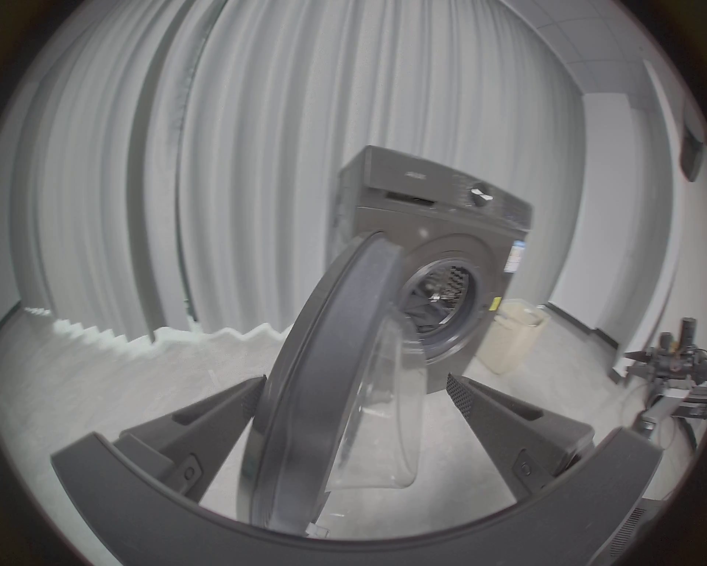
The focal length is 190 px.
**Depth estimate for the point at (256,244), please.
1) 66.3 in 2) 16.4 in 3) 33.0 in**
3

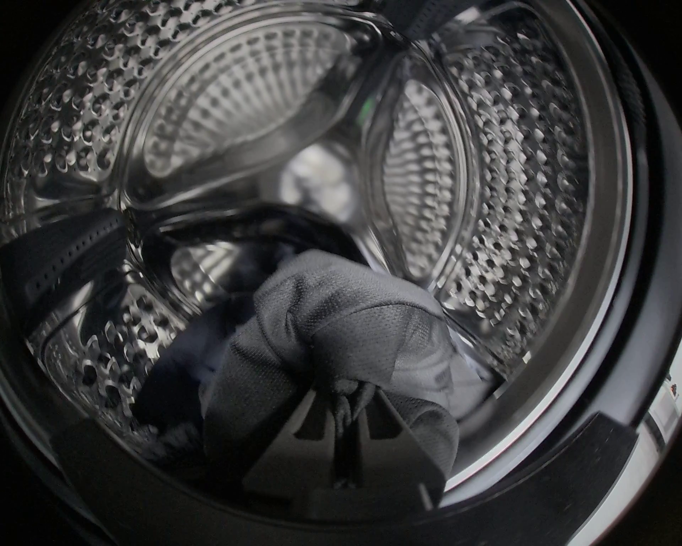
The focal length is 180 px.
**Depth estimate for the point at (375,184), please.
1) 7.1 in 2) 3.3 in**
1

